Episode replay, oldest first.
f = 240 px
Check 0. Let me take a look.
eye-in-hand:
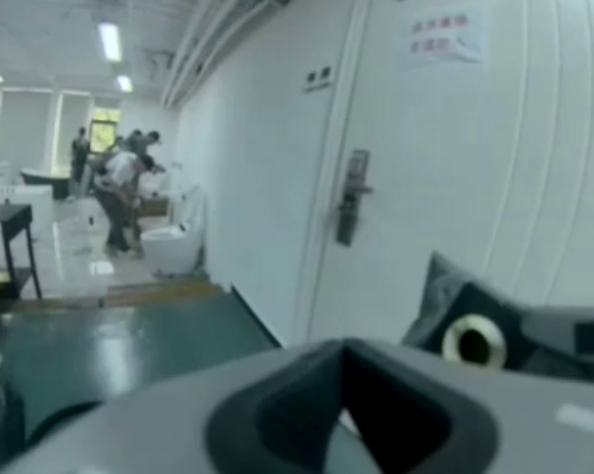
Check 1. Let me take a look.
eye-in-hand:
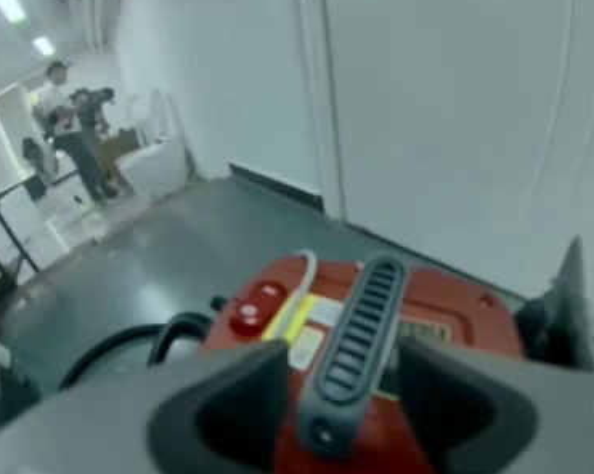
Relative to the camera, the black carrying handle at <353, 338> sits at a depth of 12.8 centimetres.
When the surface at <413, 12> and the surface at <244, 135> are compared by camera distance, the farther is the surface at <244, 135>.
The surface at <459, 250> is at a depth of 60.2 centimetres.
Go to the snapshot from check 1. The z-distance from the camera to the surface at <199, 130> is 173.0 centimetres.
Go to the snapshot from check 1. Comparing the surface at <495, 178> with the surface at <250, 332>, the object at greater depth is the surface at <495, 178>.
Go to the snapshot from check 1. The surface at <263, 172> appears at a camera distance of 127.0 centimetres.
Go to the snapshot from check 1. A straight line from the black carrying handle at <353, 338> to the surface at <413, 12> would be 61.8 centimetres long.
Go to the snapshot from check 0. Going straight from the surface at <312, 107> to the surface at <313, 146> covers 19.1 centimetres.
